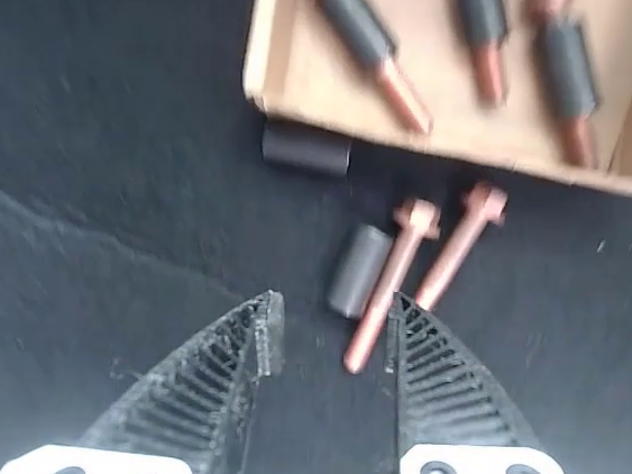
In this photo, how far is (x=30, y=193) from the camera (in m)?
0.24

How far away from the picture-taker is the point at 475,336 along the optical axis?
0.23 m

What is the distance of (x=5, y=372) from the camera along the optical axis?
0.801 feet

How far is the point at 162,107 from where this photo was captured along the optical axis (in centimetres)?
23.3

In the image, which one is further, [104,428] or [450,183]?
[450,183]

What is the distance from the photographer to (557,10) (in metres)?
0.21

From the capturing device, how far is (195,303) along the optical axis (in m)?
0.24

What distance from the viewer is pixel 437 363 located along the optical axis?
4.06 inches

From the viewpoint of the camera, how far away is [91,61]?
23.3 centimetres

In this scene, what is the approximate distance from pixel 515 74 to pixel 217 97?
130mm

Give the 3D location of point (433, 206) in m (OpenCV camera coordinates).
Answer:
(0.052, -0.014, 0.227)

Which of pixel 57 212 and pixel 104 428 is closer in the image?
pixel 104 428

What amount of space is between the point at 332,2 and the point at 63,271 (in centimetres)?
17.2

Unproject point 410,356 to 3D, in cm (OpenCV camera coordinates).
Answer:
(1.9, 2.4, 10.6)

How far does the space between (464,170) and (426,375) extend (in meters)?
0.14

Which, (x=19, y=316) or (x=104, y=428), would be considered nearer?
(x=104, y=428)

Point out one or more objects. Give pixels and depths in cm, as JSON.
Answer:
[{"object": "loose sleeve", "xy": [356, 270], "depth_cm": 22.0}, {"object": "cardboard box", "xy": [298, 81], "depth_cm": 21.8}]

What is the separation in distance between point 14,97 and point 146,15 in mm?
74
